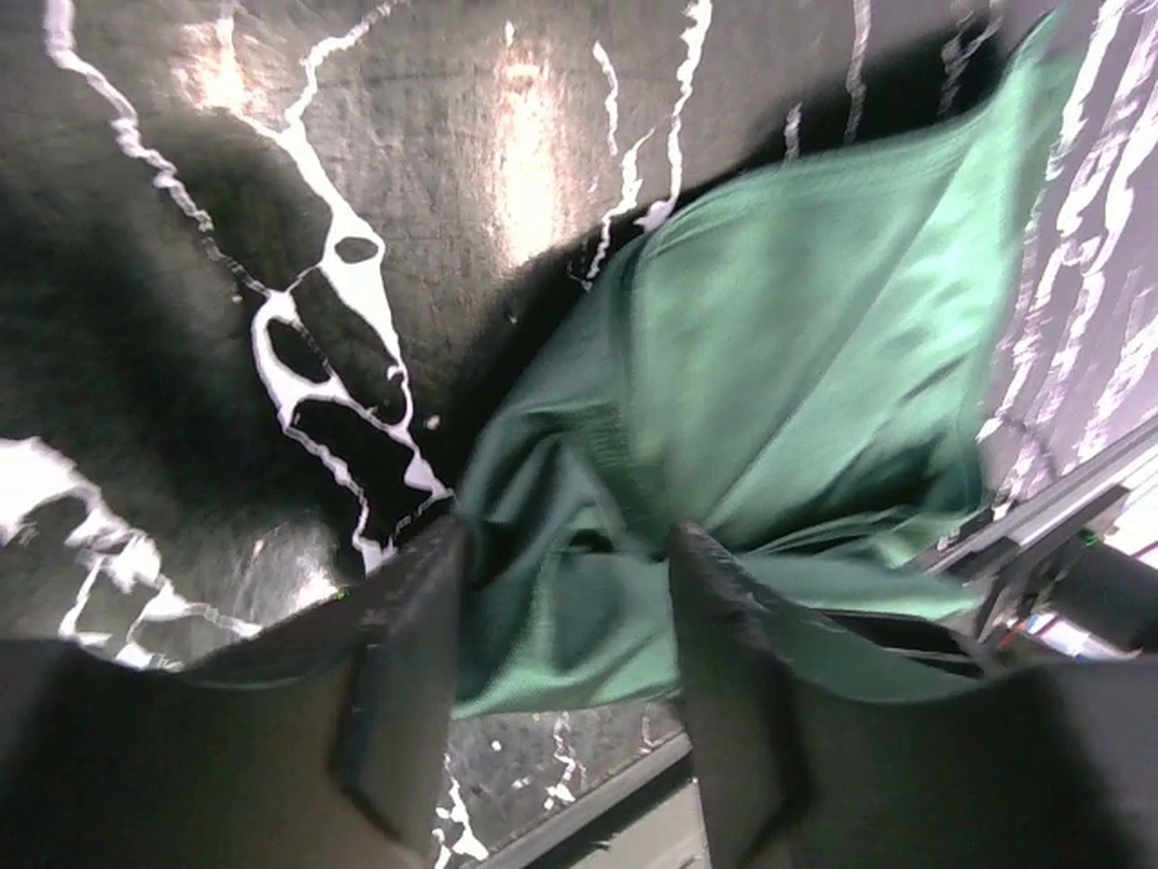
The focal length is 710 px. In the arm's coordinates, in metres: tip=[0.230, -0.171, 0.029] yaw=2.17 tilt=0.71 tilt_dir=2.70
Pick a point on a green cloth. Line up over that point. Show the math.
Green cloth: at (766, 375)
Spot straight below the gripper: (561, 523)
Gap right in the picture ≈ 0.074 m
Gap up in the picture ≈ 0.012 m
Picture right, in the arm's axes = (cos(yaw), sin(yaw)) = (cos(2.17), sin(2.17)) = (-0.564, 0.826)
Picture up, in the arm's axes = (-sin(yaw), cos(yaw)) = (-0.826, -0.564)
Move = gap right × picture right + gap up × picture up = 0.074 × (-0.564, 0.826) + 0.012 × (-0.826, -0.564) = (-0.052, 0.054) m
Goal = tip + move = (0.230, -0.171) + (-0.052, 0.054) = (0.178, -0.117) m
Length of the move = √((-0.052)² + 0.054²) = 0.075 m
Lined up already (within 0.02 m)? 0.075 ≥ 0.02, so no
